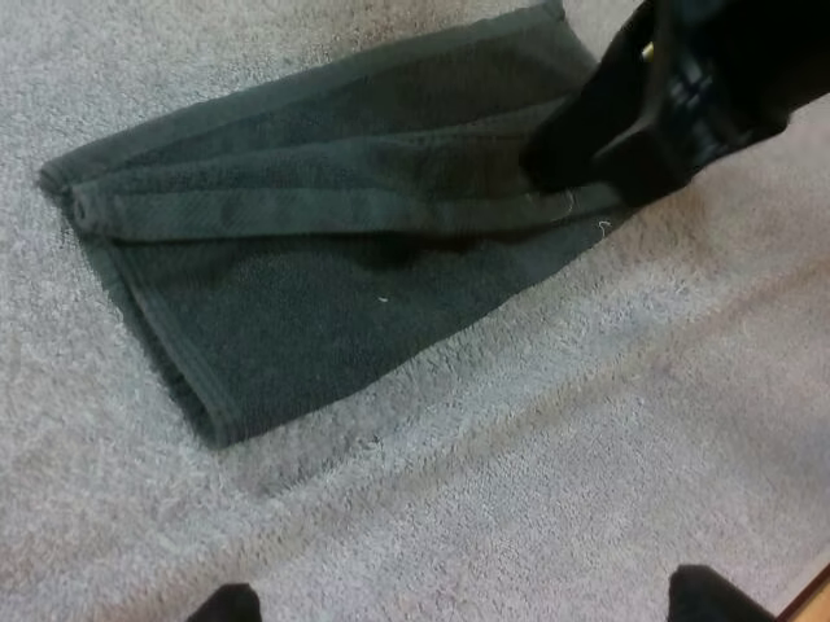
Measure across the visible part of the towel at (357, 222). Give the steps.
Real size ≈ 12.7 cm
Edge pixels: (298, 75), (411, 356)
Apparent size = √((411 - 298)² + (356 - 75)²) = 303 px
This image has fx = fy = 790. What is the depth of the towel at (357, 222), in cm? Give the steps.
Distance = focal length × real size / apparent size = 790 × 12.7 / 303 = 33.1 cm
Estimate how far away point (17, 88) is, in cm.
27.6
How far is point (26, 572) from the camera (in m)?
0.237
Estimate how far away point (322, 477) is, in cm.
28.5
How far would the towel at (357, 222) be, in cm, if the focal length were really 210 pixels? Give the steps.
Distance = focal length × real size / apparent size = 210 × 12.7 / 303 = 8.8 cm
